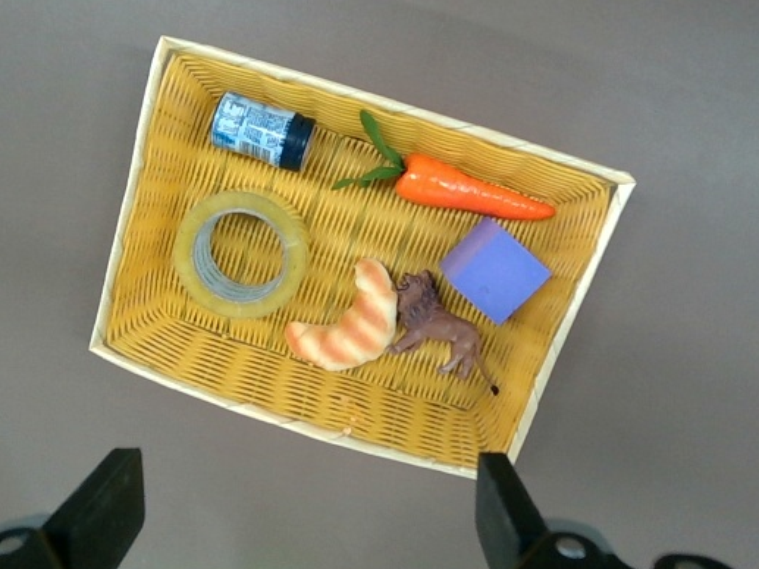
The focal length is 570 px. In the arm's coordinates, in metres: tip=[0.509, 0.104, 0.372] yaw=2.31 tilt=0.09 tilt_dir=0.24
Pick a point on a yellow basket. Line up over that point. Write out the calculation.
Yellow basket: at (394, 409)
Spot straight below the gripper: (355, 245)
Error right in the image ≈ 0.036 m
Error up in the image ≈ -0.155 m
Image right, in the arm's axes = (cos(yaw), sin(yaw)) = (cos(2.31), sin(2.31)) = (-0.674, 0.739)
Image up, in the arm's axes = (-sin(yaw), cos(yaw)) = (-0.739, -0.674)
Move = error right * image right + error up * image up = 0.036 * (-0.674, 0.739) + (-0.155) * (-0.739, -0.674) = (0.090, 0.131) m
Goal = tip + move = (0.509, 0.104) + (0.090, 0.131) = (0.599, 0.235) m
Distance to move = sqrt(0.090^2 + 0.131^2) = 0.159 m
Lined up before moving (within 0.02 m)? 0.159 >= 0.02, so no
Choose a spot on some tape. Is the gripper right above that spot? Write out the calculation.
Tape: at (234, 299)
Spot straight below the gripper: (355, 245)
Error right in the image ≈ -0.104 m
Error up in the image ≈ -0.040 m
Image right, in the arm's axes = (cos(yaw), sin(yaw)) = (cos(2.31), sin(2.31)) = (-0.674, 0.739)
Image up, in the arm's axes = (-sin(yaw), cos(yaw)) = (-0.739, -0.674)
Move = error right * image right + error up * image up = -0.104 * (-0.674, 0.739) + (-0.040) * (-0.739, -0.674) = (0.100, -0.050) m
Goal = tip + move = (0.509, 0.104) + (0.100, -0.050) = (0.609, 0.054) m
Distance to move = sqrt(0.100^2 + (-0.050)^2) = 0.112 m
Lined up (within 0.02 m)? 0.112 >= 0.02, so no
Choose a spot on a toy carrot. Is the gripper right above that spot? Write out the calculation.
Toy carrot: at (429, 182)
Spot straight below the gripper: (355, 245)
Error right in the image ≈ 0.064 m
Error up in the image ≈ 0.060 m
Image right, in the arm's axes = (cos(yaw), sin(yaw)) = (cos(2.31), sin(2.31)) = (-0.674, 0.739)
Image up, in the arm's axes = (-sin(yaw), cos(yaw)) = (-0.739, -0.674)
Move = error right * image right + error up * image up = 0.064 * (-0.674, 0.739) + 0.060 * (-0.739, -0.674) = (-0.087, 0.007) m
Goal = tip + move = (0.509, 0.104) + (-0.087, 0.007) = (0.422, 0.111) m
Distance to move = sqrt((-0.087)^2 + 0.007^2) = 0.087 m
Lined up (within 0.02 m)? 0.087 >= 0.02, so no
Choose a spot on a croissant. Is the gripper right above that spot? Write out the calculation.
Croissant: at (341, 345)
Spot straight below the gripper: (355, 245)
Error right in the image ≈ -0.012 m
Error up in the image ≈ -0.085 m
Image right, in the arm's axes = (cos(yaw), sin(yaw)) = (cos(2.31), sin(2.31)) = (-0.674, 0.739)
Image up, in the arm's axes = (-sin(yaw), cos(yaw)) = (-0.739, -0.674)
Move = error right * image right + error up * image up = -0.012 * (-0.674, 0.739) + (-0.085) * (-0.739, -0.674) = (0.071, 0.048) m
Goal = tip + move = (0.509, 0.104) + (0.071, 0.048) = (0.580, 0.152) m
Distance to move = sqrt(0.071^2 + 0.048^2) = 0.086 m
Lined up (within 0.02 m)? 0.086 >= 0.02, so no
